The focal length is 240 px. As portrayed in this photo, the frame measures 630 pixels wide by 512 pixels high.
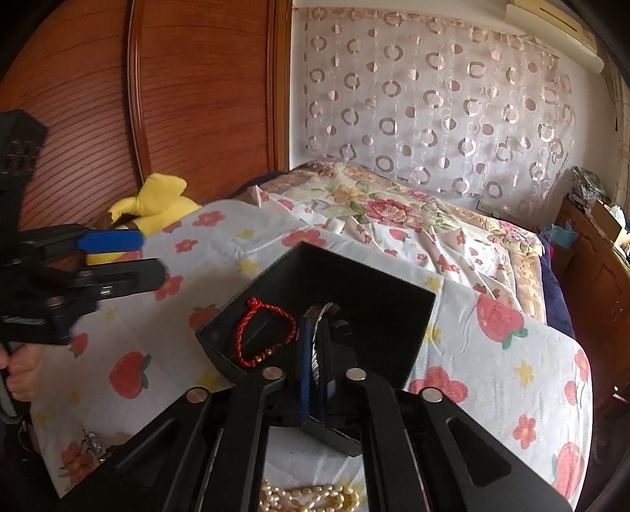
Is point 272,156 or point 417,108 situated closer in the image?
point 272,156

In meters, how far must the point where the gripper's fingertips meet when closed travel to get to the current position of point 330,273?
0.093

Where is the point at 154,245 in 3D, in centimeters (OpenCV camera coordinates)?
(-24.2, -3.0, 31.1)

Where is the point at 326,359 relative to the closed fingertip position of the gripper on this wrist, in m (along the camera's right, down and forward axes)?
(0.004, -0.001, -0.042)

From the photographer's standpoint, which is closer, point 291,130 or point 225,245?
point 225,245

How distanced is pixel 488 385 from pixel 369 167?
79.11 inches

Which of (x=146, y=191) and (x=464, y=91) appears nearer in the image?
(x=146, y=191)

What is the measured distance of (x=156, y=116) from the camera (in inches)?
22.28

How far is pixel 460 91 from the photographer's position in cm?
116.5

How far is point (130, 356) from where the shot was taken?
17.4 cm

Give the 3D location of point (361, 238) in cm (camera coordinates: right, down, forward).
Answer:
(15.6, -9.0, 78.6)

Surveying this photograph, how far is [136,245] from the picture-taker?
16.1cm

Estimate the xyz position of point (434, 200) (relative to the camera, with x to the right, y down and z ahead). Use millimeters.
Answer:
(614, -333, 1101)

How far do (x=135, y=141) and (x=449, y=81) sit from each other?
190.5 cm

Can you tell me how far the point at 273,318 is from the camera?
0.712 feet

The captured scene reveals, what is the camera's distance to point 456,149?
145.0cm

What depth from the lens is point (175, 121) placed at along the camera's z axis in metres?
0.644

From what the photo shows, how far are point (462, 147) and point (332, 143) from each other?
1104 mm

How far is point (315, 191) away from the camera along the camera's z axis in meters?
1.030

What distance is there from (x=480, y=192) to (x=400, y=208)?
43.42 inches

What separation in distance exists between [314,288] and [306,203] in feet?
2.520

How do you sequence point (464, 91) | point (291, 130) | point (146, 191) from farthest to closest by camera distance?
1. point (291, 130)
2. point (464, 91)
3. point (146, 191)

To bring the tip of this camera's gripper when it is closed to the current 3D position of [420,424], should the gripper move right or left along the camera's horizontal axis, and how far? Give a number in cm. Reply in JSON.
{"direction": "right", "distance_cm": 3.2}

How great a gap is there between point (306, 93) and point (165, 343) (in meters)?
2.210

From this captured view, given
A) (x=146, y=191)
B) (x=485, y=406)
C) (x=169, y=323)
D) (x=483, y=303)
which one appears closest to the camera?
(x=485, y=406)

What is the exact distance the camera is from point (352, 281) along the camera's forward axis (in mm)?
207

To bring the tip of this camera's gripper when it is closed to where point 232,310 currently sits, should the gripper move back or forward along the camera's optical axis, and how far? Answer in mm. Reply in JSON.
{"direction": "forward", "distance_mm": 39}
